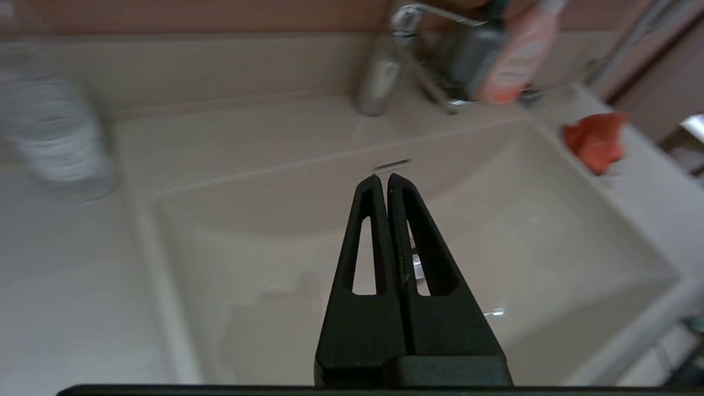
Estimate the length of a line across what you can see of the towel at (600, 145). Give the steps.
Physical size ≈ 10.3 cm
Opposite edges: (589, 115), (608, 167)
Size in pixels = √((608 - 589)² + (167 - 115)²) = 55 px
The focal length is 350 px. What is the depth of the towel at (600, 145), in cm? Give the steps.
Distance = focal length × physical size / size in pixels = 350 × 10.3 / 55 = 65.5 cm
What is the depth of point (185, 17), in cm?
34.7
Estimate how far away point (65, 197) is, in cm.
36.8
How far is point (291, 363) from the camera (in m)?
0.38
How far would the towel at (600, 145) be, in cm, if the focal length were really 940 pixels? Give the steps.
Distance = focal length × physical size / size in pixels = 940 × 10.3 / 55 = 176.0 cm
